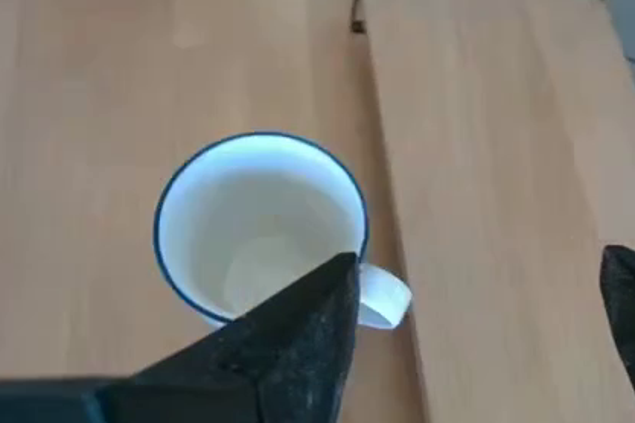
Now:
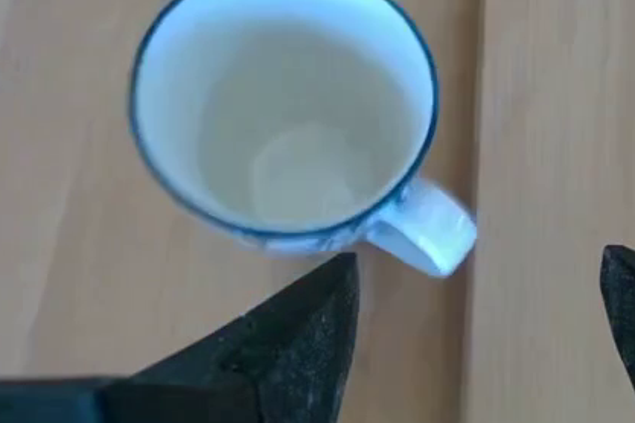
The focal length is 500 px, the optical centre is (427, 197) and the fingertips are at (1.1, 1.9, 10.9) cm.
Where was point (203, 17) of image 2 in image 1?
[208, 172]
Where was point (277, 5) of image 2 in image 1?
[258, 161]
